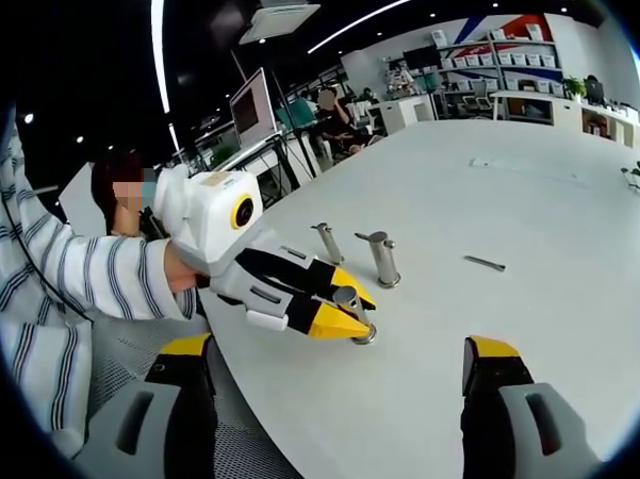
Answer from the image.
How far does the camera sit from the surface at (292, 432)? around 0.141m
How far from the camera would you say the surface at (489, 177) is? around 0.337m
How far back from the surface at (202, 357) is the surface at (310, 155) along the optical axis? around 2.205m
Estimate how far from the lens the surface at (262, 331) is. around 0.257m
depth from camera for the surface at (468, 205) around 0.297m
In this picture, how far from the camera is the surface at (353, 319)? around 0.167m
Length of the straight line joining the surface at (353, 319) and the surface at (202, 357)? around 0.117m
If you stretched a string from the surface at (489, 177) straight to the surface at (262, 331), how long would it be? around 0.470m
